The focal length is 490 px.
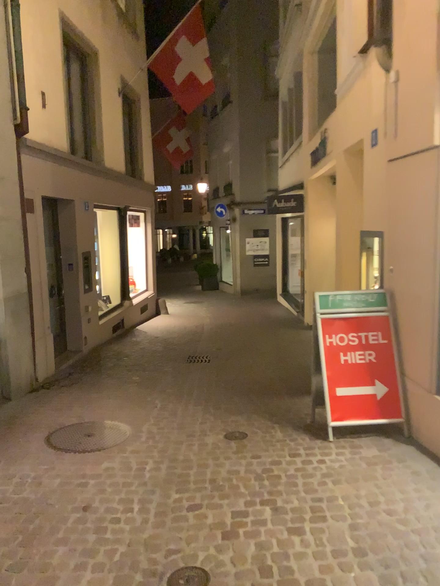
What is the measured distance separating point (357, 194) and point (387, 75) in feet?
4.08

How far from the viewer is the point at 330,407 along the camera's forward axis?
12.8ft

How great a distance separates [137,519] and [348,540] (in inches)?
46.8

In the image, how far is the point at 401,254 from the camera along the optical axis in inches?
151

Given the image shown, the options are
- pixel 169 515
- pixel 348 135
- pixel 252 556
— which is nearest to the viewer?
pixel 252 556

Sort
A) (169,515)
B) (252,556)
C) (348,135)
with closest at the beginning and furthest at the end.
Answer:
(252,556) → (169,515) → (348,135)

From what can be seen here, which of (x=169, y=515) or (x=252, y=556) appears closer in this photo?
(x=252, y=556)

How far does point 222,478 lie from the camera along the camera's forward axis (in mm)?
3295

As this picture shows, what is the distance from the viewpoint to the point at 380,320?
400cm

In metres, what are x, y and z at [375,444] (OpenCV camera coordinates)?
(1.21, 1.22, 3.75)

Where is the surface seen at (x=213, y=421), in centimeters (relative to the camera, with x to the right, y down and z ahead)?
(-5, 124, 447)

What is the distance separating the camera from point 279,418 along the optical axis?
14.6 ft

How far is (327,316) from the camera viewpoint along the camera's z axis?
13.2 feet

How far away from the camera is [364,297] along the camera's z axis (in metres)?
4.16

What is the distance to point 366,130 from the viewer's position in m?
4.39

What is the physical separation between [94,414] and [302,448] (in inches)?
80.6

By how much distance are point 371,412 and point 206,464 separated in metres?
1.41

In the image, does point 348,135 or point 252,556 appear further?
point 348,135

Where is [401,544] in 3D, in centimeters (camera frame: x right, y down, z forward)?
(91, 129, 243)

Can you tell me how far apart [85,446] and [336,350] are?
2.18 meters

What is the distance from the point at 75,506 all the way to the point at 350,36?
4.56m

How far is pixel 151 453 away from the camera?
12.4ft
